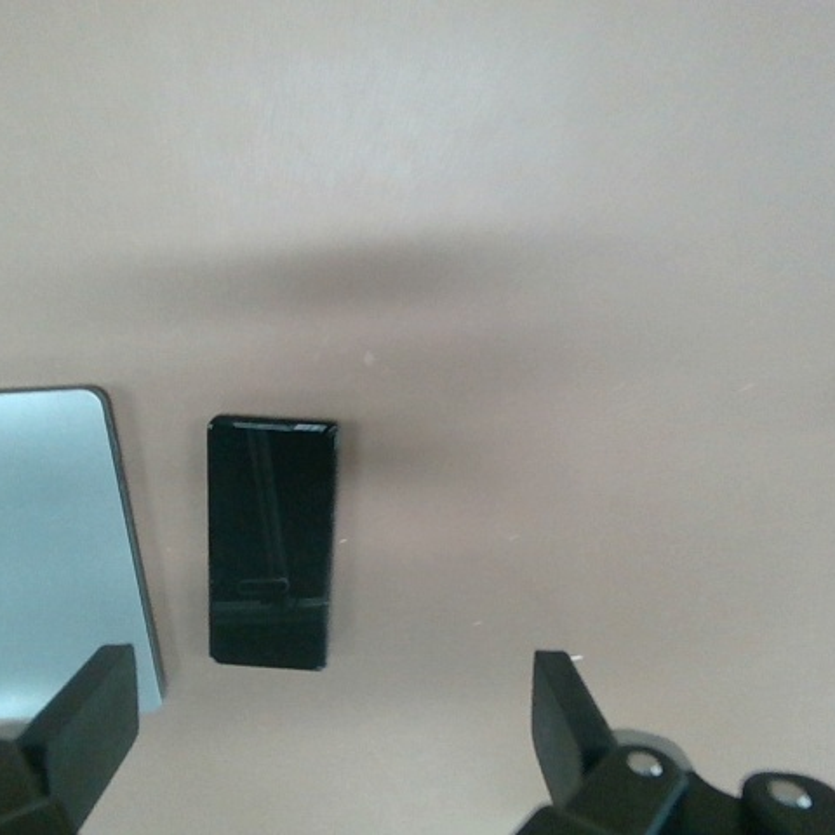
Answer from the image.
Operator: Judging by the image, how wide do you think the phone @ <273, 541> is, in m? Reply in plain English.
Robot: The span of the phone @ <273, 541> from edge to edge is 0.071 meters.
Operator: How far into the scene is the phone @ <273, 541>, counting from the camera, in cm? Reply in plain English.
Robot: The estimated depth of the phone @ <273, 541> from the camera is 38.6 centimeters.
